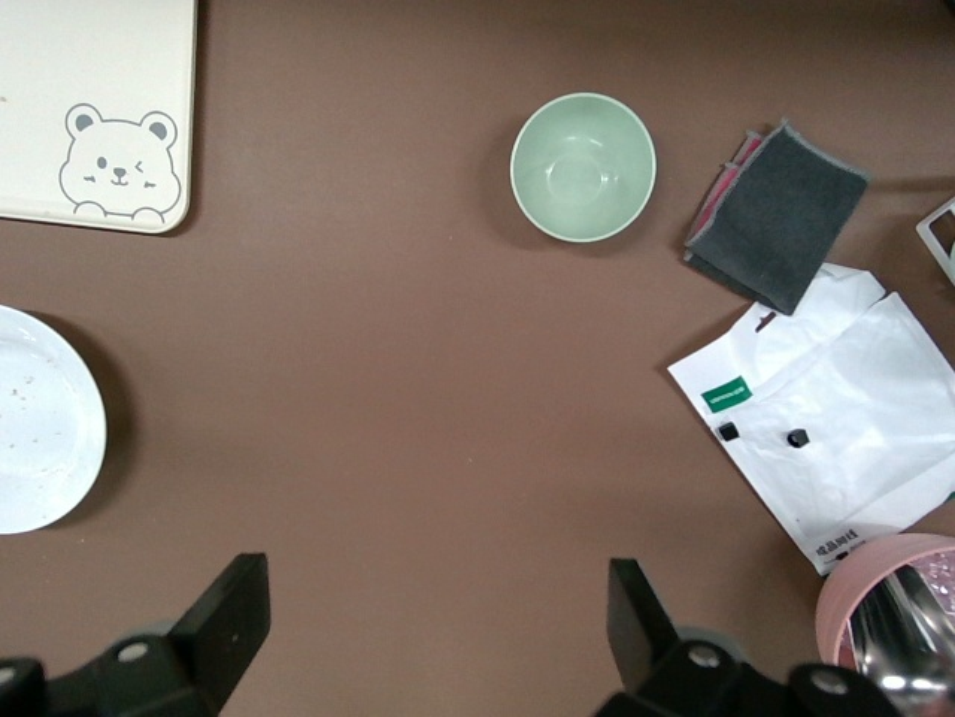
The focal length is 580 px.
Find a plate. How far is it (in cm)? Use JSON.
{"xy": [39, 420], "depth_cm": 56.8}
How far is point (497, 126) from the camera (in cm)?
52.7
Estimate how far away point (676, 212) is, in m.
0.532
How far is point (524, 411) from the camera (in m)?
0.561
